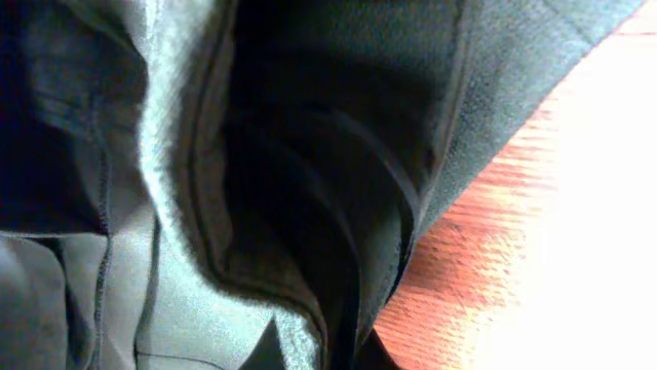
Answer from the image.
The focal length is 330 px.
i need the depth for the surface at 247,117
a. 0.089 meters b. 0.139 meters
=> a. 0.089 meters
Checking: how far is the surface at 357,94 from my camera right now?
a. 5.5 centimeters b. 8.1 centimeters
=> b. 8.1 centimeters
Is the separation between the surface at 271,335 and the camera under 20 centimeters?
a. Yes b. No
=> a. Yes
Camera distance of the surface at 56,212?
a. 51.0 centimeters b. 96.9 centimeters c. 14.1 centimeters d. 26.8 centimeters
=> c. 14.1 centimeters
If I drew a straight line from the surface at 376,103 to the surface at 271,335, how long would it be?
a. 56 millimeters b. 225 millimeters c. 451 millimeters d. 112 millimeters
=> a. 56 millimeters
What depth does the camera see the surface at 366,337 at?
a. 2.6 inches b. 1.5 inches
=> a. 2.6 inches
